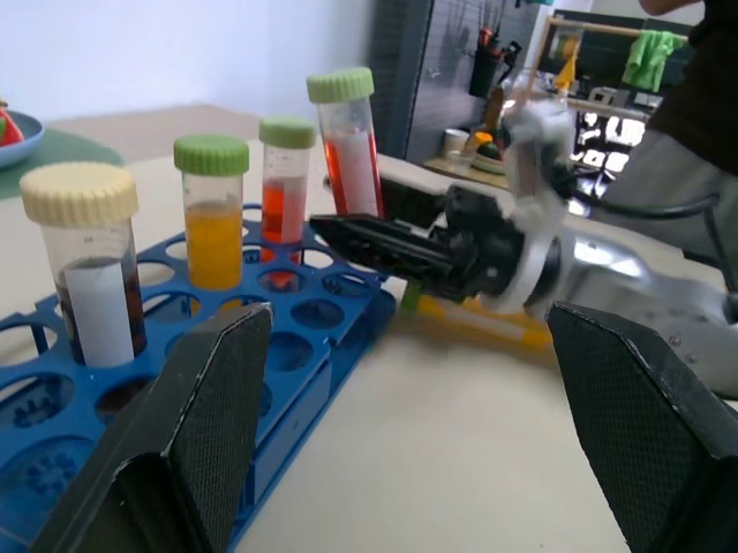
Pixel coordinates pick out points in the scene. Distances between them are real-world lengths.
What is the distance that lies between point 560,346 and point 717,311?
0.716 feet

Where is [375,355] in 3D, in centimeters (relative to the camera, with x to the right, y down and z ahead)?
(0.3, 4.8, 28.5)

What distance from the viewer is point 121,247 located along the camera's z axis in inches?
6.78

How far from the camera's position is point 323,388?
8.80 inches

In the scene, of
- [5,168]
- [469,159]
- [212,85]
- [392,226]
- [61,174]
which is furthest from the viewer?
[469,159]

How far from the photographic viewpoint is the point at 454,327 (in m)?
0.322

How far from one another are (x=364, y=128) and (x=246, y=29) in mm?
741

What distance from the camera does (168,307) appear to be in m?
0.248

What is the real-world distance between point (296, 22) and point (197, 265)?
2.849 feet

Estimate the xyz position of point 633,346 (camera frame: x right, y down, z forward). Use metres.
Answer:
(0.043, 0.011, 0.073)

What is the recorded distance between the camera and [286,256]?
0.950ft

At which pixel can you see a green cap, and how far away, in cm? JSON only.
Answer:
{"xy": [287, 134], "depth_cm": 26.7}

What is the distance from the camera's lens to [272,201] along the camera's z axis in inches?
11.45

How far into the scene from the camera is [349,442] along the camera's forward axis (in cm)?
22.4

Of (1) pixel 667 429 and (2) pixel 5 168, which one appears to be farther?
(2) pixel 5 168

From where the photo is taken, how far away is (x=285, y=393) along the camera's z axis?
0.186 meters

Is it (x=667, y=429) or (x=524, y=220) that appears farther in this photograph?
(x=524, y=220)

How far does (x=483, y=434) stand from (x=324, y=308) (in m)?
0.110
